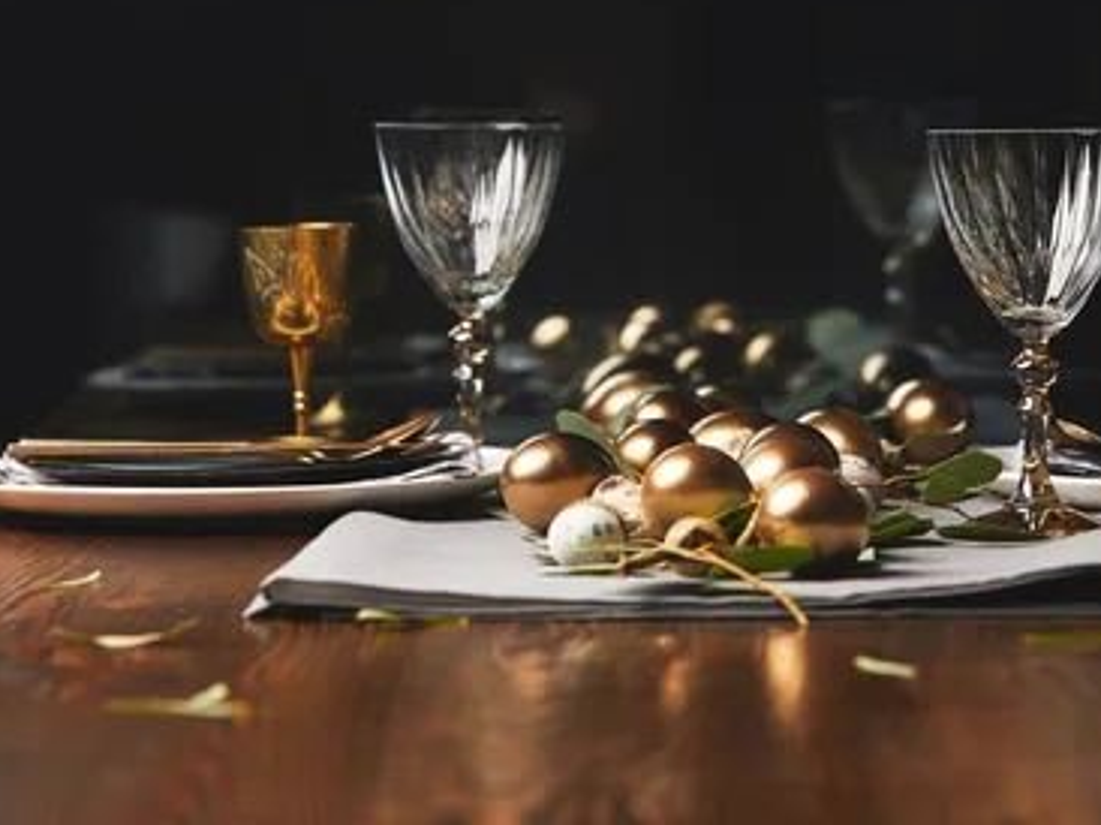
Depth reading at the wine glass at pixel (1033, 263)? Answer in centimetres.

Close to 176 cm.

